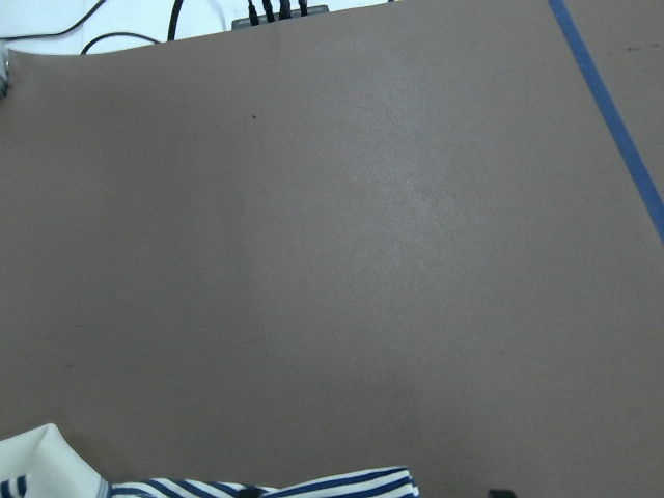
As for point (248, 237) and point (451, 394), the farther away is point (248, 237).
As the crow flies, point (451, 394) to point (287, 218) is 130mm.
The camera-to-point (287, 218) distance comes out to 277mm.
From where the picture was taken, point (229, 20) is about 479mm away.
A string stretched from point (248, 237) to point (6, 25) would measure 438mm.
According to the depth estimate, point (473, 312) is 250mm from the camera.
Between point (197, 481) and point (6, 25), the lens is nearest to point (197, 481).
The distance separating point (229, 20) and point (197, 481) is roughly 424mm.
